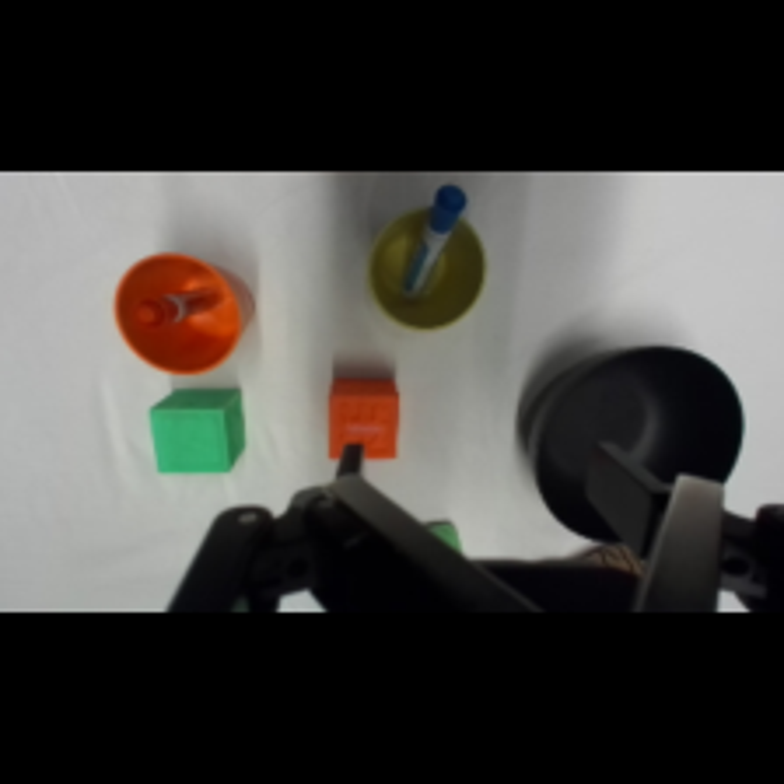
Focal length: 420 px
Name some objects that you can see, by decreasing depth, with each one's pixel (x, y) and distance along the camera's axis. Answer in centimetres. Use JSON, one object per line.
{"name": "black bowl", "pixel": [673, 411], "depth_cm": 39.5}
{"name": "orange block", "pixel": [365, 414], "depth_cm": 33.2}
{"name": "green block", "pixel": [194, 428], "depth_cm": 32.6}
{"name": "yellow cup", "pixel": [453, 288], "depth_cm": 32.1}
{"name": "orange cup", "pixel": [176, 313], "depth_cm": 25.7}
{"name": "blue marker", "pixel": [449, 204], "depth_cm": 22.2}

